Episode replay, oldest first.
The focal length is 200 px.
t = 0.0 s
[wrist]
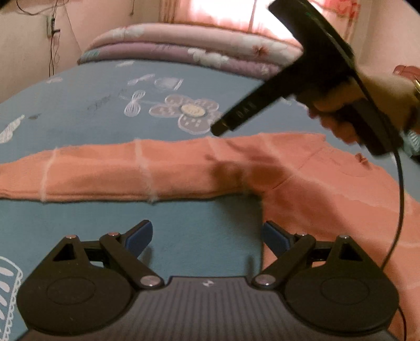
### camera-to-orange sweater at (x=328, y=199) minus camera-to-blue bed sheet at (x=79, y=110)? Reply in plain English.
I'd say -9.2 centimetres.

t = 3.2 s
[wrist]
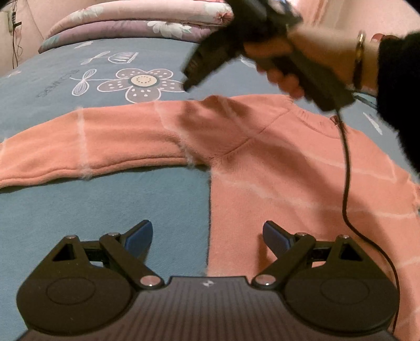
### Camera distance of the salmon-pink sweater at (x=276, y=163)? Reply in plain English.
Its depth is about 22.3 centimetres.

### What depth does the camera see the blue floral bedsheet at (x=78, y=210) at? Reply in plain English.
Looks like 14.8 centimetres.

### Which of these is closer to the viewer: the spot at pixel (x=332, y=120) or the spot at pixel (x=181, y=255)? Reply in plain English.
That would be the spot at pixel (x=181, y=255).

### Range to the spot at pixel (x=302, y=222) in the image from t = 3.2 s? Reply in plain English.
I'd estimate 17.6 centimetres.

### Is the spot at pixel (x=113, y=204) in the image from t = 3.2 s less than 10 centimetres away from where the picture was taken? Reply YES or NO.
NO

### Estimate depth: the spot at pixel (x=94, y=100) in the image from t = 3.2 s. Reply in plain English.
Depth: 26.5 centimetres.

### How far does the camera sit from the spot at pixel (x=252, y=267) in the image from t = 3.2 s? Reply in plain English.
I'd say 13.8 centimetres.

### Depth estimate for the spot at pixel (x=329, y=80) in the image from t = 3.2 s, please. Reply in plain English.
It's 13.8 centimetres away.

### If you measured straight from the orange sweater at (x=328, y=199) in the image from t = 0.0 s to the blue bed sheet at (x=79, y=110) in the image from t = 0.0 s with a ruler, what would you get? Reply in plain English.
Approximately 49.4 centimetres.

